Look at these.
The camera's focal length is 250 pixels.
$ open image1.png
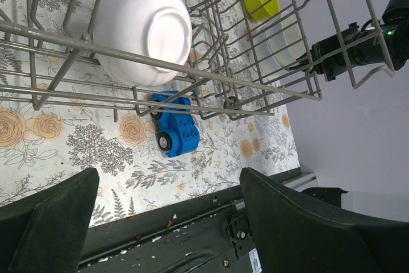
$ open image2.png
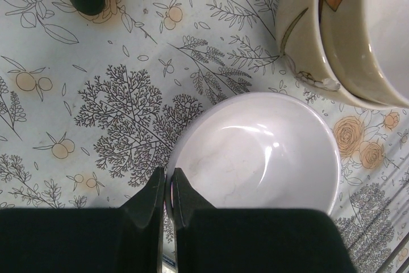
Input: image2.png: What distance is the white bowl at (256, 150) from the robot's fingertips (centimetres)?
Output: About 6.5 cm.
